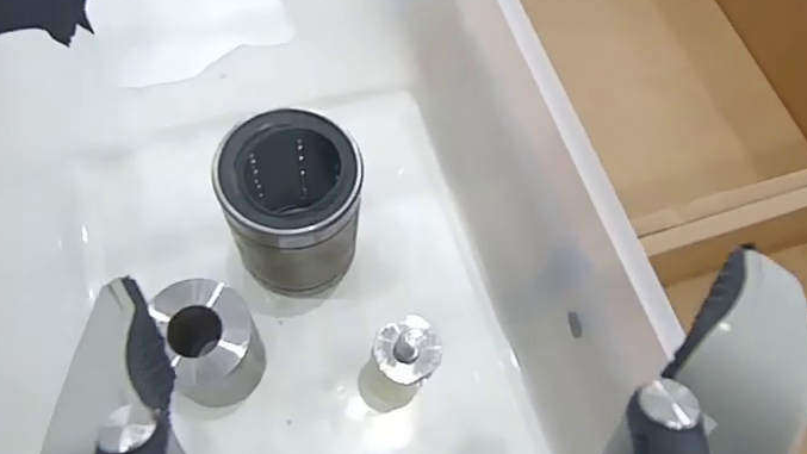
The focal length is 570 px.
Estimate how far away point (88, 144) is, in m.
0.263
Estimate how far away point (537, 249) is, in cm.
22.0
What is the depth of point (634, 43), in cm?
32.6
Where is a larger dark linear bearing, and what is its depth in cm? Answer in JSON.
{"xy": [285, 172], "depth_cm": 20.9}
